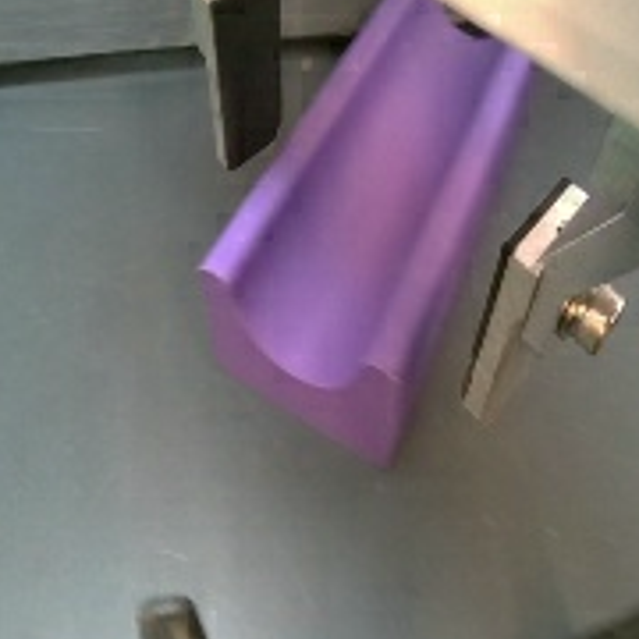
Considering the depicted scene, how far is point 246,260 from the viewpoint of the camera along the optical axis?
0.154 m

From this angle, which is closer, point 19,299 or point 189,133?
point 19,299

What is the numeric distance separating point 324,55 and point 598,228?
185 mm

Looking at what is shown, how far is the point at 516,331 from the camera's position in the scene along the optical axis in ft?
0.376

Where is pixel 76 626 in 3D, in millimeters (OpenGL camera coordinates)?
(-62, -58, -137)

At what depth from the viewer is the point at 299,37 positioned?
254 millimetres

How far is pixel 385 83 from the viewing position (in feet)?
0.681

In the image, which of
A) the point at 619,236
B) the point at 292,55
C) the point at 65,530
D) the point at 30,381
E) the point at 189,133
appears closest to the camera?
the point at 619,236

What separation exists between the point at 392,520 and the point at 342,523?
1.4cm

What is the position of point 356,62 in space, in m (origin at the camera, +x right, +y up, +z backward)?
(0.013, 0.066, -0.195)

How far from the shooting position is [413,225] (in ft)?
0.596

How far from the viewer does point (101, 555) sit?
0.146 m

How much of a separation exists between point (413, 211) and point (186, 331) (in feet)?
0.264

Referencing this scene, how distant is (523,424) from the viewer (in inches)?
6.56

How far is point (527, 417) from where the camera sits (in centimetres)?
16.8

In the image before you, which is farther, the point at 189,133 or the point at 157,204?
the point at 189,133

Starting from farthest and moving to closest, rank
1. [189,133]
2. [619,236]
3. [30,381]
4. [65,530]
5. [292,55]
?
[292,55] > [189,133] > [30,381] > [65,530] > [619,236]

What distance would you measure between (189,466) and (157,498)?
11 millimetres

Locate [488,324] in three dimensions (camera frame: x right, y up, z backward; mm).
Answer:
(36, -1, -120)

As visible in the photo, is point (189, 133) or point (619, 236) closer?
point (619, 236)

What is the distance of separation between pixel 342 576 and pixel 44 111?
0.195 meters

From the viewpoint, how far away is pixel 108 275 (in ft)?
0.637

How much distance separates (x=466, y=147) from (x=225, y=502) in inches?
4.25
